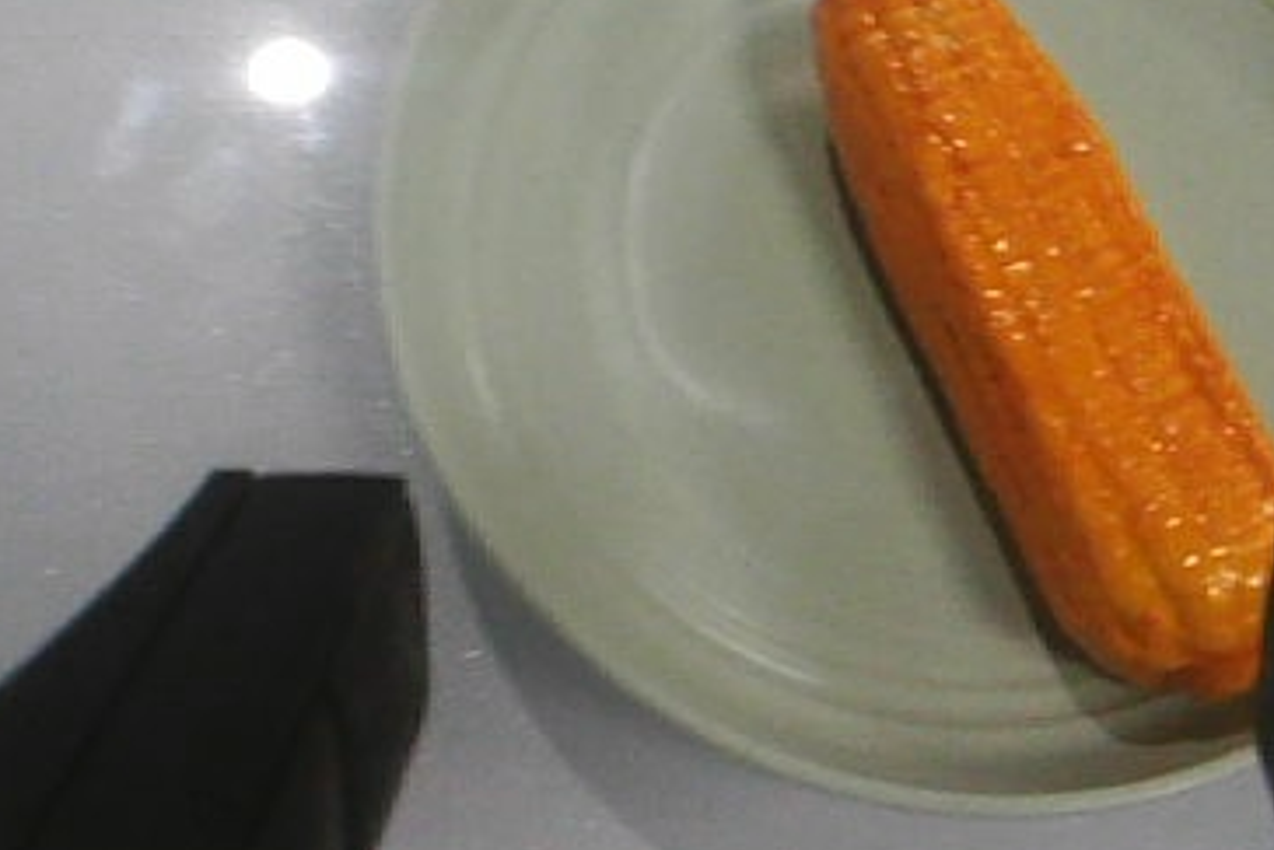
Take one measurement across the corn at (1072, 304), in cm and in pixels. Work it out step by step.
Real span: about 4.2 cm
Endpoints: (929, 380), (1171, 253)
Span in the image = sqrt((1171 - 929)^2 + (380 - 253)^2) = 273 px
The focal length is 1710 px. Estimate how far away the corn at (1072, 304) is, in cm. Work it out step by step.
Distance = focal length * real span / span in the image = 1710 * 4.2 / 273 = 26.3 cm
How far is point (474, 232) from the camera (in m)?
0.285
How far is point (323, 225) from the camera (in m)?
0.296
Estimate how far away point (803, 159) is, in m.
0.305
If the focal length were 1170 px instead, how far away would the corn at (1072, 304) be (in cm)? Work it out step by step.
Distance = focal length * real span / span in the image = 1170 * 4.2 / 273 = 18.0 cm
